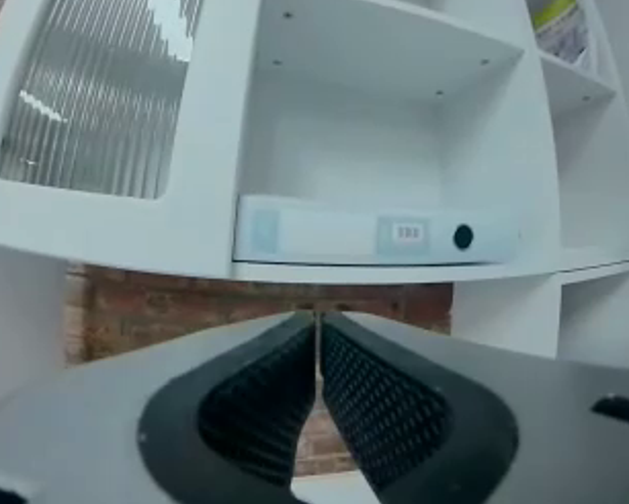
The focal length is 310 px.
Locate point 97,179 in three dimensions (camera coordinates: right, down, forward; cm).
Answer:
(-18.9, -5.3, 23.1)

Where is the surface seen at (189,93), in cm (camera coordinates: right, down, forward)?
(-11.1, -13.3, 23.2)

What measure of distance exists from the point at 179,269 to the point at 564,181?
750mm

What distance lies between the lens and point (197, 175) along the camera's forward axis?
0.242 m

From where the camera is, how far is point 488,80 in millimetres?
418

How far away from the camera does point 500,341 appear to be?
46.9cm

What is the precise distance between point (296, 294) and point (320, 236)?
33.6cm

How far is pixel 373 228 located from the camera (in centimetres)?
29.5

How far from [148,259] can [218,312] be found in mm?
355

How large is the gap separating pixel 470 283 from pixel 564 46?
1.784 feet

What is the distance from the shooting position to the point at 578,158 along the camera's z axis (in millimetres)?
520

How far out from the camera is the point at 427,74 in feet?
1.449

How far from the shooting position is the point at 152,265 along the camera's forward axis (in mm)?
242

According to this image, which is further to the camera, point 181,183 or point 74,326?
point 74,326

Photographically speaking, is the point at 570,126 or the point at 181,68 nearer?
the point at 181,68

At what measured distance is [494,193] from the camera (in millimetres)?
447

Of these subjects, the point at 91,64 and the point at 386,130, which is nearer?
the point at 91,64
